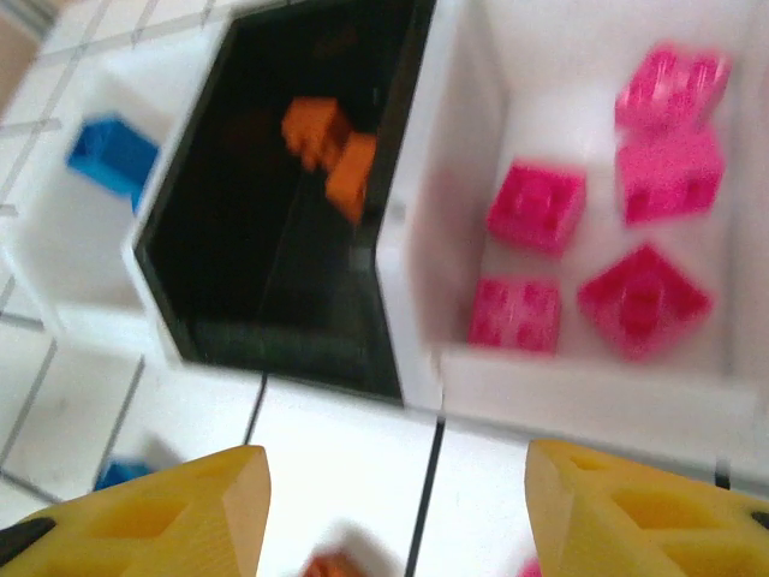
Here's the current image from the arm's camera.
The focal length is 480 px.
If you pull the pink lego located at <642, 305> toward the centre of the photo, on which side of it are you, right or left? Left
To back away from the pink lego located at <642, 305>, should the gripper move toward the right or left side of the image? Left
If you stood beside the camera facing the same way as the lens, which side is the black container located at <260, 275> on, left or right? Left
If the pink brick located at <537, 207> were reflected across the gripper in the camera view, which side of the gripper would it end up on, right or left? Left
If a push sent the orange-brown brick located at <345, 185> sliding toward the pink brick located at <537, 207>, which direction would it head from the camera's viewpoint, left or right? Right
